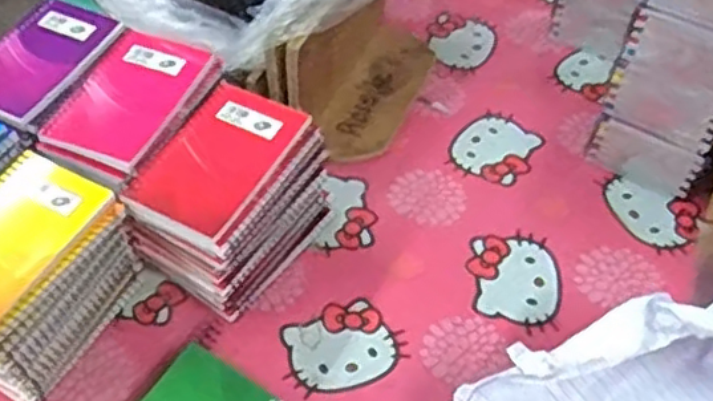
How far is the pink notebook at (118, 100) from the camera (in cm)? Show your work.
Edges: (189, 45), (77, 171)
True size ≈ 13.3 cm
Size in pixels = √((189 - 77)² + (171 - 45)²) = 169 px
Focal length ≈ 790 px
Depth = focal length · true size / size in pixels = 790 · 13.3 / 169 = 62.2 cm
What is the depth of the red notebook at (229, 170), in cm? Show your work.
Edges: (269, 99), (167, 233)
True size ≈ 12.5 cm
Size in pixels = √((269 - 167)² + (233 - 99)²) = 168 px
Depth = focal length · true size / size in pixels = 790 · 12.5 / 168 = 58.8 cm
